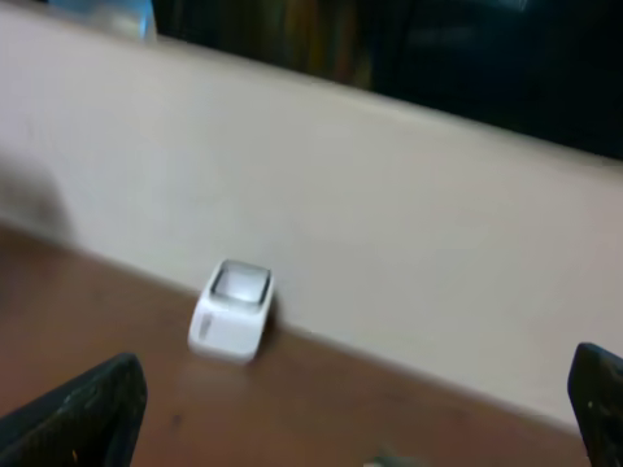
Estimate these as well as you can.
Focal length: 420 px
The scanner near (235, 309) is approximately 90 millimeters in width.
